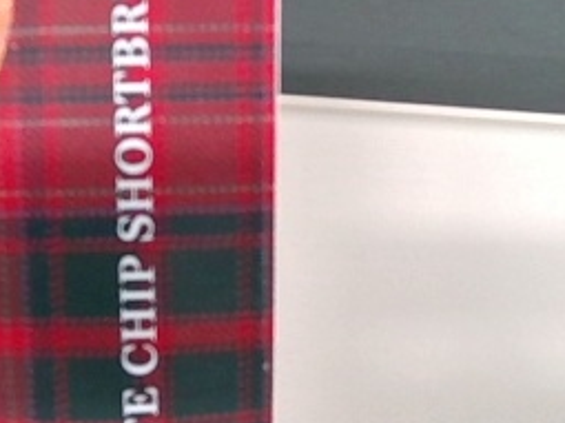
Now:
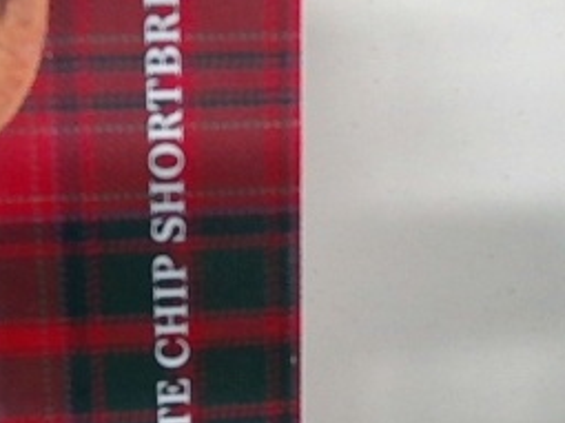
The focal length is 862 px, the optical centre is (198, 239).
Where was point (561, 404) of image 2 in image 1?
[398, 416]
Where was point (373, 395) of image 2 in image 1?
[281, 402]
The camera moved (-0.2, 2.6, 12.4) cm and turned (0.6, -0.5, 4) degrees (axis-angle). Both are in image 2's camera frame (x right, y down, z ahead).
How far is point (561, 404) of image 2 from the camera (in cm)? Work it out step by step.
Same point in image 1: (398, 416)
Lens distortion: small
Corrected for the turn = (398, 416) rotated by (-0.6, 0.5, -4) degrees = (419, 411)
Parallax in x = 419 - 561 = -142 px
Pixels from centre = 419 - 198 = 221 px
Depth = (focal length * move right - pixels from centre * move ahead) / parallax = (862 * (-0.2) - 221 * 12.4) / (-142) = (-172.4 - 2740.4) / (-142) = -2912.8 / (-142) = 20.5 cm
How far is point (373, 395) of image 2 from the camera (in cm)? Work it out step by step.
Same point in image 1: (281, 402)
Lens distortion: small
Corrected for the turn = (281, 402) rotated by (-0.6, 0.5, -4) degrees = (300, 405)
Parallax in x = 300 - 373 = -73 px
Pixels from centre = 300 - 198 = 102 px
Depth = (focal length * move right - pixels from centre * move ahead) / parallax = (862 * (-0.2) - 102 * 12.4) / (-73) = (-172.4 - 1264.8) / (-73) = -1437.2 / (-73) = 19.7 cm
